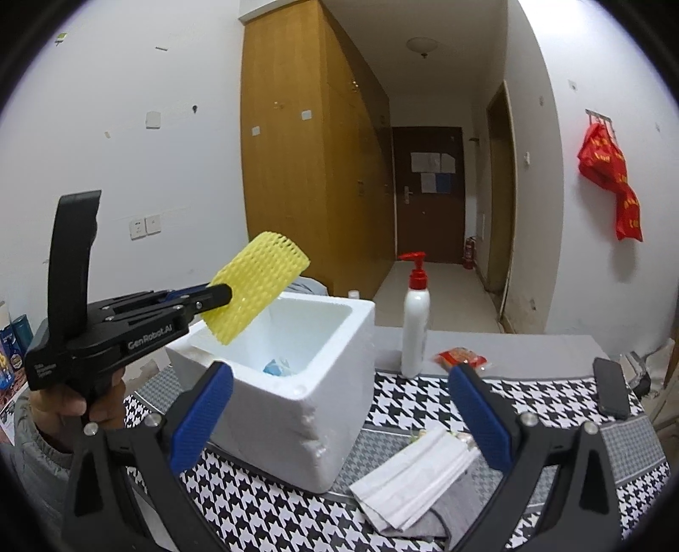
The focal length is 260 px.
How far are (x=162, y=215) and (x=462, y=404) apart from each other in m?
1.350

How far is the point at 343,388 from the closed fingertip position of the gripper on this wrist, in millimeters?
110

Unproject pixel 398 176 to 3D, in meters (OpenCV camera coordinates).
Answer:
(0.855, -1.663, 3.517)

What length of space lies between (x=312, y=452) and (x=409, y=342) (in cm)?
24.1

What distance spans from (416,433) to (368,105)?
2704 millimetres

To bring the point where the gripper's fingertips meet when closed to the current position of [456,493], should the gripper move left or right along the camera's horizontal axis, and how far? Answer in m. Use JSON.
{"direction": "right", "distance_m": 0.126}

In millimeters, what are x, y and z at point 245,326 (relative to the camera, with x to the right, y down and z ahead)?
(-83, 33, 216)

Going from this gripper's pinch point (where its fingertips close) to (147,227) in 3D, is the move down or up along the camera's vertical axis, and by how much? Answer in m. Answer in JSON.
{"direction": "up", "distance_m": 0.320}

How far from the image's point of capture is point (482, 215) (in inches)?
112.16

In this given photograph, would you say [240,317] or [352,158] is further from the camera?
[352,158]

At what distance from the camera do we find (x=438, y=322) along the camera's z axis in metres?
2.086

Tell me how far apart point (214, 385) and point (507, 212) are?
2.855 meters

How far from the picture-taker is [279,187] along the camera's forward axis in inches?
57.28

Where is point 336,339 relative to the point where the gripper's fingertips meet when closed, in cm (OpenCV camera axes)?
(-0.5, 0.9, 10.3)

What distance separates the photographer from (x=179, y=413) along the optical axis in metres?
0.068

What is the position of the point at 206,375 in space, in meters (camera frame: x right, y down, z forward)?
(-0.055, 0.036, 0.093)

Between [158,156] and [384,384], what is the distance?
52.42 inches

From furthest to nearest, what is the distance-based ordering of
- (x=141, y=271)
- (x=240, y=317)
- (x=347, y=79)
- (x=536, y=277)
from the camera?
(x=347, y=79)
(x=536, y=277)
(x=141, y=271)
(x=240, y=317)

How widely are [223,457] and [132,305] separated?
0.743ft

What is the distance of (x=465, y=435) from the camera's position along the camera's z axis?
9.71 inches

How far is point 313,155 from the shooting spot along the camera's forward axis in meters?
1.321

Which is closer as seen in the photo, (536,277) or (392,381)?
(392,381)

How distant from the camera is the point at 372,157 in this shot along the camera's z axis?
2.326 m

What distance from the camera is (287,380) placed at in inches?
7.06

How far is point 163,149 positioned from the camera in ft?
3.010

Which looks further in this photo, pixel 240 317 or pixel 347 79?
pixel 347 79

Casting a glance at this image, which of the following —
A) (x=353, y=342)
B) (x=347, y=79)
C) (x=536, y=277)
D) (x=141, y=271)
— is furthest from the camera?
(x=347, y=79)
